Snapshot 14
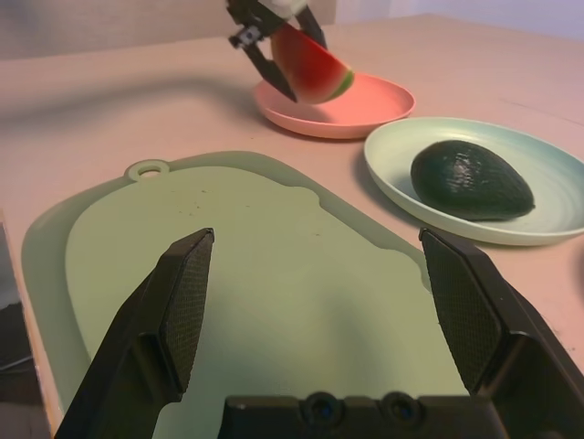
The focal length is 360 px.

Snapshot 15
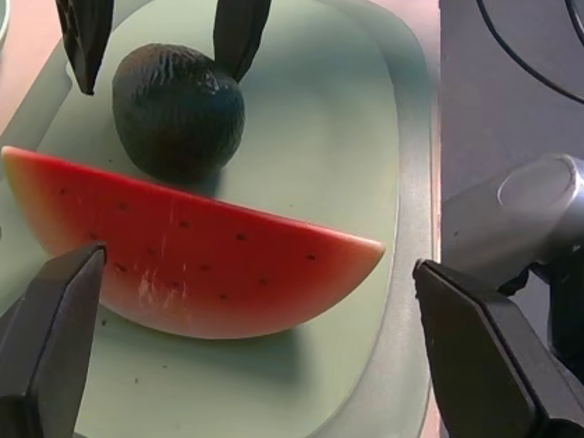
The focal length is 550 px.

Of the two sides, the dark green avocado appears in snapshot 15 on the left.
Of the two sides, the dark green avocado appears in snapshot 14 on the right.
